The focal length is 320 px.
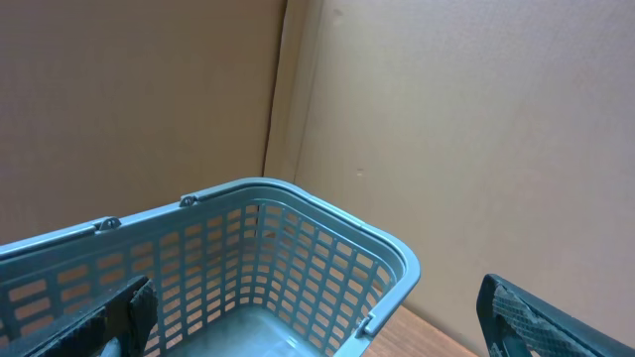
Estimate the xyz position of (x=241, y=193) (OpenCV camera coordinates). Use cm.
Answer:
(-12.0, 2.3, 50.5)

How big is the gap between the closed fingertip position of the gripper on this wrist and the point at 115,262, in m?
0.368

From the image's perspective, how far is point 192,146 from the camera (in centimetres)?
61.8

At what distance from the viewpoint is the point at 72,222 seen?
19.90 inches

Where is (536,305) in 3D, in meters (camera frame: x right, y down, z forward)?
(0.049, 0.029, 0.072)

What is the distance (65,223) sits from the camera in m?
0.496

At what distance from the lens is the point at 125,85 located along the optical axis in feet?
1.604

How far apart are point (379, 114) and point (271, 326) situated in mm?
465

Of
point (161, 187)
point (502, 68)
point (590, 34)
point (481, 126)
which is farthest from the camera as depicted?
point (161, 187)

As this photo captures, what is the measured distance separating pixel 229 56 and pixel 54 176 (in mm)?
346

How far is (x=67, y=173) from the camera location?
1.555ft

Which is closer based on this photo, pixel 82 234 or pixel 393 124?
pixel 82 234

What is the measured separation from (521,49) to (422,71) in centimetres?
16.1

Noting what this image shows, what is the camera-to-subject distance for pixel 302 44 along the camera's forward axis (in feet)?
2.381

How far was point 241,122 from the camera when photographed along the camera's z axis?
68.9cm

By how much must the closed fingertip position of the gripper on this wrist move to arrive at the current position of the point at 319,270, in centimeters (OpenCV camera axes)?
(0.4, 11.0, 41.3)

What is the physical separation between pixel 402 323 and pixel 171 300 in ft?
1.534

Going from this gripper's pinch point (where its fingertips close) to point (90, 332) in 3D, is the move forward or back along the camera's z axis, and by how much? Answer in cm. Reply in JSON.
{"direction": "back", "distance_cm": 2.6}

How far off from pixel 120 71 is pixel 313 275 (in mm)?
438

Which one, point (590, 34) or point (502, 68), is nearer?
point (590, 34)

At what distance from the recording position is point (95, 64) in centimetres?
45.1

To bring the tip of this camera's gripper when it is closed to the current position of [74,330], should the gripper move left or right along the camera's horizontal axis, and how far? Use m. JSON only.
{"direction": "left", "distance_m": 0.049}

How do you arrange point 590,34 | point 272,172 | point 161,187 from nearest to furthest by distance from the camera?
point 590,34 → point 161,187 → point 272,172

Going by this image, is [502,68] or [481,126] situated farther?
[481,126]

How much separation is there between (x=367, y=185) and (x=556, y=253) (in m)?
0.367

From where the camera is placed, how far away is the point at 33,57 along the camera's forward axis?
0.399 m

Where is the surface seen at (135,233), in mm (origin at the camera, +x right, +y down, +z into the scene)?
(-218, 64, 381)
